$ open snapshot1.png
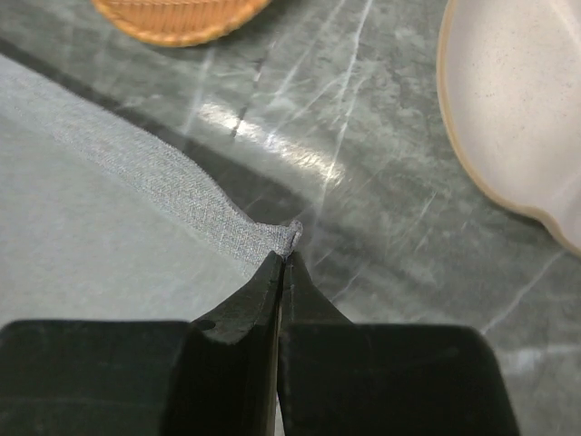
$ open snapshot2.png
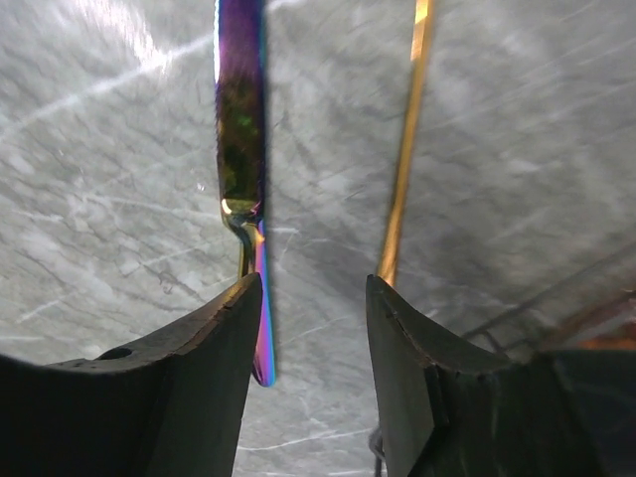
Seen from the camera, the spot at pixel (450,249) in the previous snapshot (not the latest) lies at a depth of 218 millimeters.
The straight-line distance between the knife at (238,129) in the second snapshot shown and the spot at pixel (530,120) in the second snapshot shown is 115 millimeters.
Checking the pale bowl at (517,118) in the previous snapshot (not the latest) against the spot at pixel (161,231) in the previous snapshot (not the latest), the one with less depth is the pale bowl at (517,118) in the previous snapshot (not the latest).
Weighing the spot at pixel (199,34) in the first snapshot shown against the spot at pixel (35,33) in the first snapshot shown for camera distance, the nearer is the spot at pixel (199,34) in the first snapshot shown.
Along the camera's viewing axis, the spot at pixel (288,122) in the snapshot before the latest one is 239 millimeters out.
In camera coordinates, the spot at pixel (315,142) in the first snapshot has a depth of 235 millimeters.
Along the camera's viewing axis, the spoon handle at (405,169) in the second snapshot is 163 millimeters out.
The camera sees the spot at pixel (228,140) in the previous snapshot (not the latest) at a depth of 250 millimeters.
